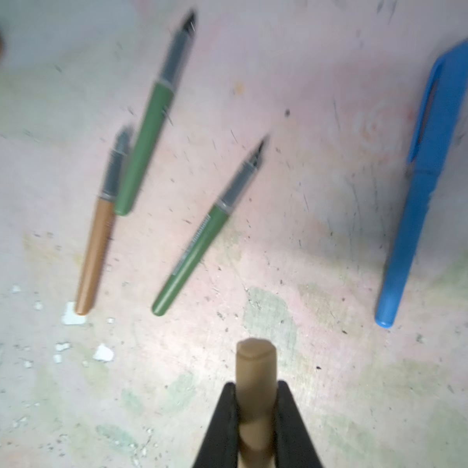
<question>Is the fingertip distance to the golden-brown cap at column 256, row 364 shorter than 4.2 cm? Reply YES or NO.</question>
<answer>YES.</answer>
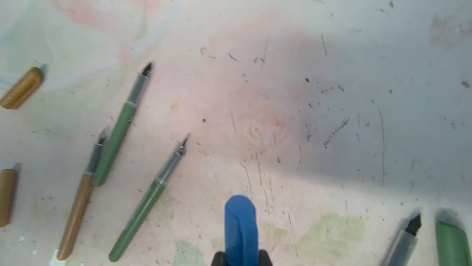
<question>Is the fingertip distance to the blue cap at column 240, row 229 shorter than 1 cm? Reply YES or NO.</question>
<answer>NO.</answer>
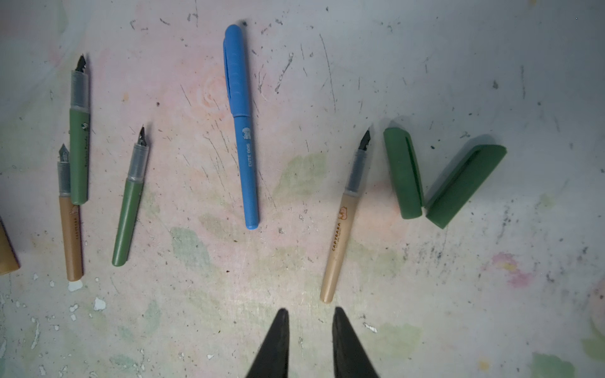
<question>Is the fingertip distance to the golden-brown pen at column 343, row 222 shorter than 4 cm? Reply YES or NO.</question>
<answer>NO.</answer>
